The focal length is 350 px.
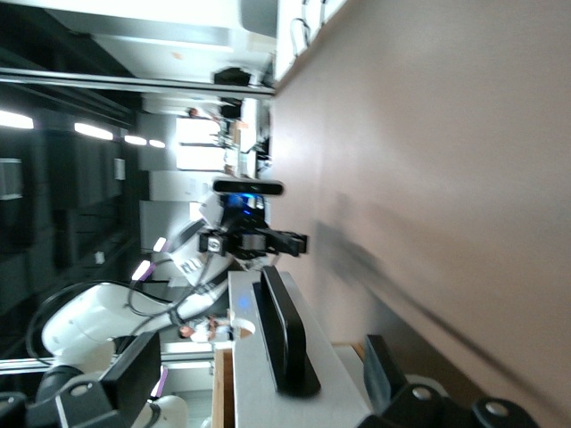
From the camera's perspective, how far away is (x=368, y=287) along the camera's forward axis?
1.556ft

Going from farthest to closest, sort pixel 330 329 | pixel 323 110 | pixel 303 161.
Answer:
pixel 303 161 > pixel 323 110 > pixel 330 329

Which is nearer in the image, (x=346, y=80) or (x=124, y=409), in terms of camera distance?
(x=124, y=409)

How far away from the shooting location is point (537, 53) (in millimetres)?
211

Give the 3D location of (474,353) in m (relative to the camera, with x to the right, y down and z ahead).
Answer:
(0.145, 0.107, 0.266)

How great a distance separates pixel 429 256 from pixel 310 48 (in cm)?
64.7

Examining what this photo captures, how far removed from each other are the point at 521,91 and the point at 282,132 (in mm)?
1010

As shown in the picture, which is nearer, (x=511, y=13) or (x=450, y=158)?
(x=511, y=13)

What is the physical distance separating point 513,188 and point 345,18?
0.458m

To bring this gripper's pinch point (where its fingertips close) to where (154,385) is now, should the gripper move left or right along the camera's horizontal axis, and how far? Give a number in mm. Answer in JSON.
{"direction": "left", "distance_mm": 45}

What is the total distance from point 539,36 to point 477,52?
0.056 m

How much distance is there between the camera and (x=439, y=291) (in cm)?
31.4

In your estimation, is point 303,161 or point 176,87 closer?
point 303,161

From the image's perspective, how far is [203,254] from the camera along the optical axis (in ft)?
1.858

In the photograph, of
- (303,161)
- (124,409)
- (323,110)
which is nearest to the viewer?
(124,409)

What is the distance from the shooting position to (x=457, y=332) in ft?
0.942

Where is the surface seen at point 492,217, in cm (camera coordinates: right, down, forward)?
(14.8, 0.1, 24.7)

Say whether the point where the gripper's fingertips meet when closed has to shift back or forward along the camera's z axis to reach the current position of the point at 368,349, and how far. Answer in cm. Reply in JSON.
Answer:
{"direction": "back", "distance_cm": 2.1}

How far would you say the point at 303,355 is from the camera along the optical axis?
0.696 feet

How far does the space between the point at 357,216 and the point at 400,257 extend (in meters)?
0.141

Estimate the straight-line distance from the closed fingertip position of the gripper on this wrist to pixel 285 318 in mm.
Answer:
61

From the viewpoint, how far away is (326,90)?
674 mm

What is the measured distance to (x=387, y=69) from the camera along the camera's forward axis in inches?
16.50

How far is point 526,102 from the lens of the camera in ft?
0.718

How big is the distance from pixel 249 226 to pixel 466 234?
34.2cm

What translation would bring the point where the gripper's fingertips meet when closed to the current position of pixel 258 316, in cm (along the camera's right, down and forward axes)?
(-1.3, 2.3, 11.8)

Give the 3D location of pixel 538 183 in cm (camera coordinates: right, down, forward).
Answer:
(15.3, -2.0, 20.9)
